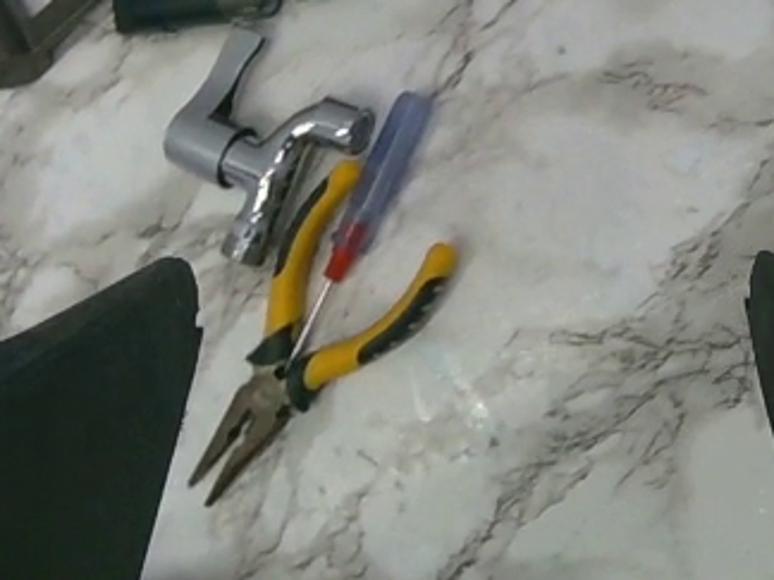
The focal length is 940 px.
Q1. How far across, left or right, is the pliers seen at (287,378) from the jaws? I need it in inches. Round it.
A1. My estimate is 3 in to the left.

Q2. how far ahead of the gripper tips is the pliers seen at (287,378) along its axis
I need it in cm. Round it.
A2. Estimated 10 cm.

